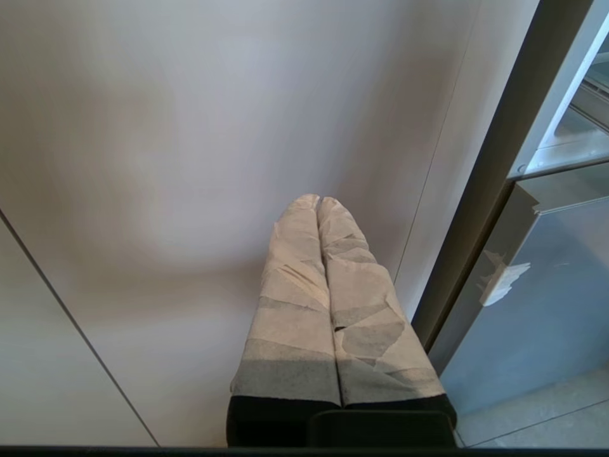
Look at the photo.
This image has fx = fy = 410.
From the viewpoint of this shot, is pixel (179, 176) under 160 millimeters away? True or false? false
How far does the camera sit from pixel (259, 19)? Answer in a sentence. Relative to the camera, pixel (259, 19) sits at a depth of 321 millimeters.
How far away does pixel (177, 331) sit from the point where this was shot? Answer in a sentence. From where the picture was taken, pixel (177, 331) is about 578 millimeters away.
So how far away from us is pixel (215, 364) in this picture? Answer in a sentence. From where the picture was taken, pixel (215, 364) is about 684 millimeters away.
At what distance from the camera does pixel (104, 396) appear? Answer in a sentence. The camera is separated from pixel (104, 396) by 648 millimeters.
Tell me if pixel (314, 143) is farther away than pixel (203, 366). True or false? false
